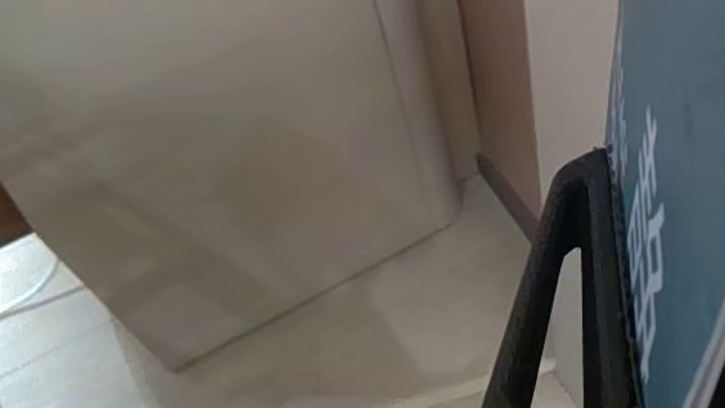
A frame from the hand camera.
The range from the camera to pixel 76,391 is 116.6 cm.
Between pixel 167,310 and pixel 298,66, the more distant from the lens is pixel 167,310.
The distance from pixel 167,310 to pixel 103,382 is 18.3 cm.
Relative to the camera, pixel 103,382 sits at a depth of 116.4 cm.
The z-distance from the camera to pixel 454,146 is 107.6 cm.
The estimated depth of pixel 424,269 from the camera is 113.6 cm.
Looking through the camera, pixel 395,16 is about 90.2 cm away.
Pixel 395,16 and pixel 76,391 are 65.1 cm apart.
